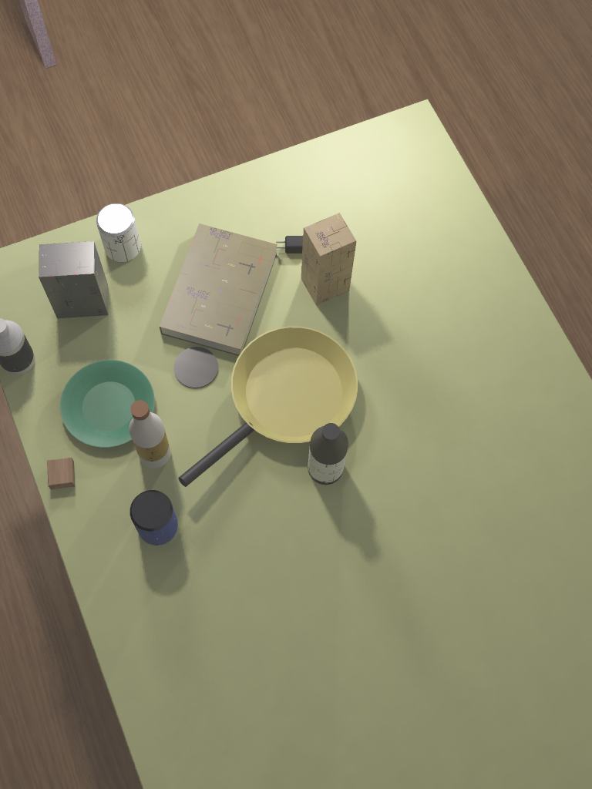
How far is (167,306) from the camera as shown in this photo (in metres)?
1.971

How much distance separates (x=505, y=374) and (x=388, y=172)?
0.511m

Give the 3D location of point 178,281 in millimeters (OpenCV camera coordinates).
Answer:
(-232, -223, 1992)

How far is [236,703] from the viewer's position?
5.666ft

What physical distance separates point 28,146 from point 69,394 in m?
1.426

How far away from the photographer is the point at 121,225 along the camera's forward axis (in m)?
1.950

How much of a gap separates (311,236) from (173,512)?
561 mm

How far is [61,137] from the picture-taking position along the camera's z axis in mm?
3080

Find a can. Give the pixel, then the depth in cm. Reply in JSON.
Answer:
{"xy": [153, 517], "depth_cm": 173.4}

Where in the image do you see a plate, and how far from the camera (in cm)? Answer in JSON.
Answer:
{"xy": [104, 401], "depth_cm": 192.6}

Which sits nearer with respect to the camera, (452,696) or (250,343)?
(452,696)

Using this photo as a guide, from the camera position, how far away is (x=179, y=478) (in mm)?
1805

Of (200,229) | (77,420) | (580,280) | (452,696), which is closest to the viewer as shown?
(452,696)

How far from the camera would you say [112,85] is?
10.355ft

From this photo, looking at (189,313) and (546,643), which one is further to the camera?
(189,313)

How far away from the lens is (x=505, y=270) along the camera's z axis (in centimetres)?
205.5

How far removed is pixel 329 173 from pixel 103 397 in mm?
678

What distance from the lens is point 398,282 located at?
204.0 cm

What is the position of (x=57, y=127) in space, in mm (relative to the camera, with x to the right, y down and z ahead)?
(-732, -820, 3094)
